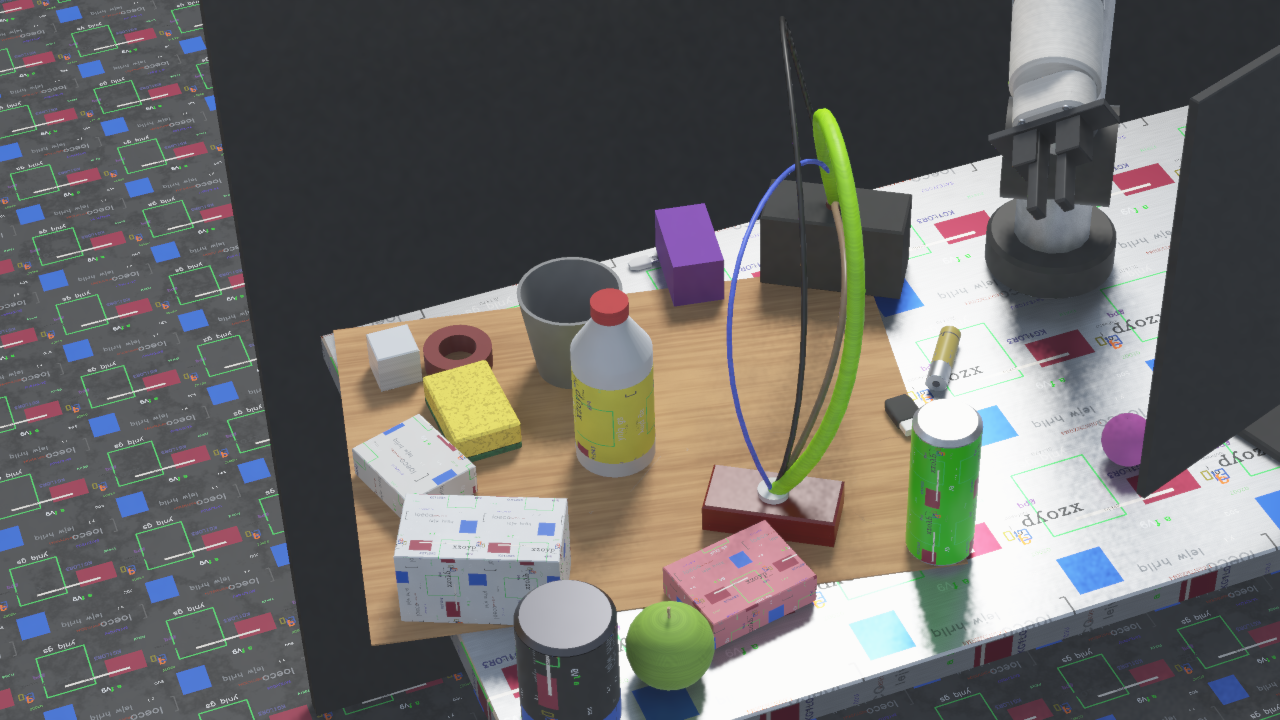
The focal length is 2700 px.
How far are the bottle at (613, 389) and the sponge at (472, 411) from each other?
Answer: 0.14 metres.
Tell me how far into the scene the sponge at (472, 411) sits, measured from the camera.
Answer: 2.19 metres.
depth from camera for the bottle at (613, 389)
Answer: 2.11 metres.
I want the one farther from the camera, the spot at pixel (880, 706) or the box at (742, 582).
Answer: The spot at pixel (880, 706).
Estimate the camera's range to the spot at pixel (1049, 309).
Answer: 2.31 metres.
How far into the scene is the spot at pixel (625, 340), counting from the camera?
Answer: 2.10 metres.
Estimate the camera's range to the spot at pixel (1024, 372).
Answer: 2.26 metres.
